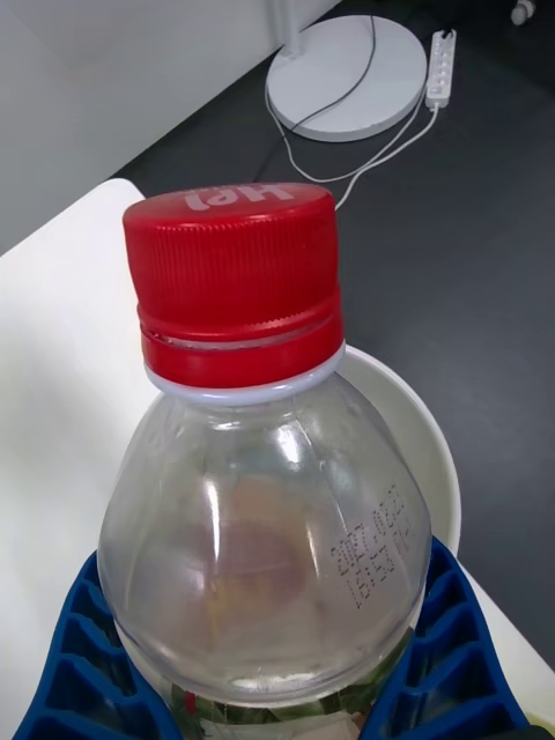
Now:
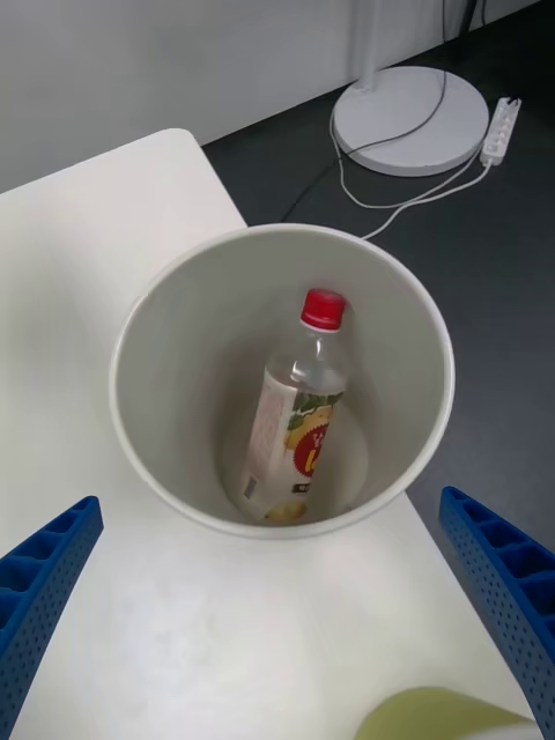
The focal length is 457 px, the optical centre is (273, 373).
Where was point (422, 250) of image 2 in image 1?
[387, 215]
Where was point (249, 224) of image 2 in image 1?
hidden
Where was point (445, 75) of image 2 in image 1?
[372, 20]
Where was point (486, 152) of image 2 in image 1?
[430, 96]
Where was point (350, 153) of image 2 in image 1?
[294, 127]
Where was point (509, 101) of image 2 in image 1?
[443, 34]
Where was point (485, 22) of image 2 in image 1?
out of view
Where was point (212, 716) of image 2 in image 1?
out of view
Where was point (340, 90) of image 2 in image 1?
[268, 61]
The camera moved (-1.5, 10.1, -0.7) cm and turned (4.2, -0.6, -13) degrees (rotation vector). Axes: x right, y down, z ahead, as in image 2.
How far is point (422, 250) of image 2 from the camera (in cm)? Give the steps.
Same point in image 1: (387, 215)
Lens distortion: small
Without the rotation = (387, 215) rotated by (-4.2, 0.6, 13) degrees = (418, 280)
Parallax in y = 280 - 250 = 30 px
Pixels from centre = 280 - 373 = -93 px
Depth = (focal length · move down - pixels from centre · move ahead) / parallax = (457 · 10.1 - (-93) · (-0.7)) / 30 = (4615.7 - 65.1) / 30 = 4550.6 / 30 = 151.7 cm
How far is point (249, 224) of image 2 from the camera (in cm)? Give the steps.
Same point in image 1: hidden, so can't triangulate
Depth by eye ≈ 161.7 cm
